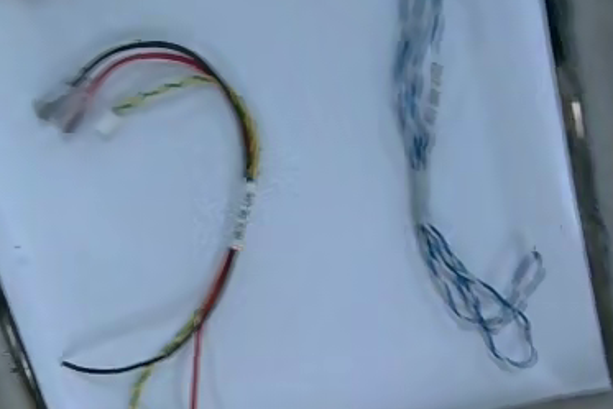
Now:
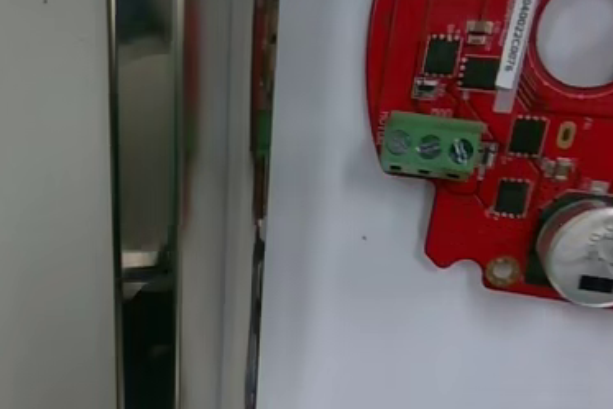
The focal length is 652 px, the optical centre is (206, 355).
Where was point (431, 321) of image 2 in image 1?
[0, 13]
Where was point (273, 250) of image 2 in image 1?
out of view
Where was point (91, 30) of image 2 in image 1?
out of view
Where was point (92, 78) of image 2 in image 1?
out of view
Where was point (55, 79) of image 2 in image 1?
out of view
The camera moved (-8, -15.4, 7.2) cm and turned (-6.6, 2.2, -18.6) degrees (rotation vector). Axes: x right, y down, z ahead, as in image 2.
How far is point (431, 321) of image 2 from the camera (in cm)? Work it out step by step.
Same point in image 1: (0, 13)
Lens distortion: small
With the camera's turn undone = (0, 13) rotated by (6.6, -2.2, 18.6) degrees = (99, -151)
Shift in y = -151 − 321 = -472 px
Pixels from centre = -151 − 355 = -506 px
Depth = (focal length × move down − pixels from centre × move ahead) ÷ shift = (652 × (-15.4) − (-506) × 7.2) ÷ (-472) = (-10040.8 − (-3643.2)) ÷ (-472) = -6397.6 ÷ (-472) = 13.6 cm
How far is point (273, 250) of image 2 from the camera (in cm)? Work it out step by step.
Same point in image 1: out of view, so can't triangulate
Estimated depth ≈ 13.3 cm
